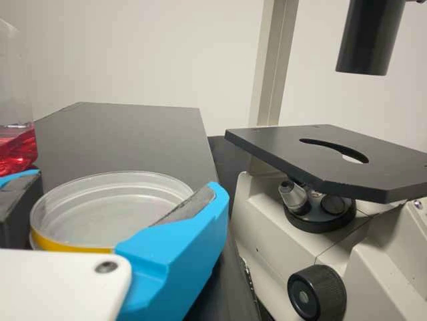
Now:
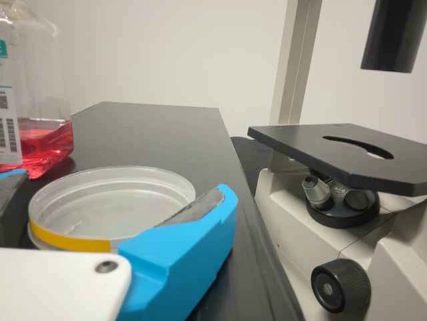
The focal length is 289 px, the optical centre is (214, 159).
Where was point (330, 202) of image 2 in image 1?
[307, 206]
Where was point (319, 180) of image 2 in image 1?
[295, 185]
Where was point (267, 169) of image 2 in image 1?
[245, 172]
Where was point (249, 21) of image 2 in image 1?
[232, 19]
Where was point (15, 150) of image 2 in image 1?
out of view
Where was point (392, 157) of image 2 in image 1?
[368, 161]
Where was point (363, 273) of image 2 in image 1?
[338, 280]
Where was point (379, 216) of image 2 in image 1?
[355, 220]
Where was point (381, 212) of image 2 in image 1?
[357, 215]
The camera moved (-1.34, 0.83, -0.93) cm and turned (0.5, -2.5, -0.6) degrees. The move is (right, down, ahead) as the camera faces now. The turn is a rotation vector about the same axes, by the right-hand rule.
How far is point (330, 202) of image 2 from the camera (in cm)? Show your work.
In image 1: (307, 206)
Lens distortion: small
Corrected for the turn = (307, 206) rotated by (-0.5, 2.5, 0.6) degrees = (321, 210)
Shift in x = 321 - 330 = -9 px, too small to triangulate
Estimated depth: about 32.5 cm
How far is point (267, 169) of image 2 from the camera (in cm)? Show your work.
In image 1: (245, 172)
Lens distortion: small
Corrected for the turn = (245, 172) rotated by (-0.5, 2.5, 0.6) degrees = (258, 175)
Shift in x = 258 - 267 = -9 px, too small to triangulate
Estimated depth: about 41.0 cm
